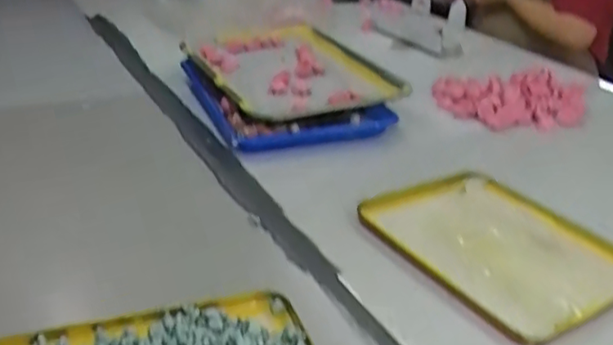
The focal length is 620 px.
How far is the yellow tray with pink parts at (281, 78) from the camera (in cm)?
97.6
